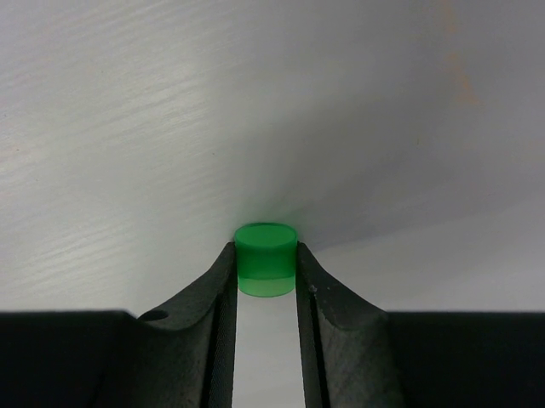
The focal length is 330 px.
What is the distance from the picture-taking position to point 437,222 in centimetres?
14.4

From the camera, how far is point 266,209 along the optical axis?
0.138m

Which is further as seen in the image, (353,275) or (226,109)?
(353,275)

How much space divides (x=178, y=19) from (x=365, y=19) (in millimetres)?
54

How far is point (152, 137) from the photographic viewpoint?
0.383 ft

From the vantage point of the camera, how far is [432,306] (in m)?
0.182

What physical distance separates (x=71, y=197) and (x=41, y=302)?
7.9cm

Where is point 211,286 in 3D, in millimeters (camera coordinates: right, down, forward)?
(-17, 24, 96)

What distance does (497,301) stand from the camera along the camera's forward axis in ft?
0.592

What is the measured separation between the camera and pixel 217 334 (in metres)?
0.077

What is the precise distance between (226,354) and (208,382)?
28mm

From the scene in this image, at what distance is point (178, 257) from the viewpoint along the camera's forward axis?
0.154m

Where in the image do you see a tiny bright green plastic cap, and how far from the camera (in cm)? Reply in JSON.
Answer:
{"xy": [266, 255], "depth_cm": 13.0}

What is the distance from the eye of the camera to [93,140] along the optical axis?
117 mm

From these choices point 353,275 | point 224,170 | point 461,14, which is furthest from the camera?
point 353,275

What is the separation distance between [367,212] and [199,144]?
73 millimetres

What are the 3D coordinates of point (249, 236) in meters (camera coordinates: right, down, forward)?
(-0.008, 0.013, 0.135)

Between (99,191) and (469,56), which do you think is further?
(99,191)
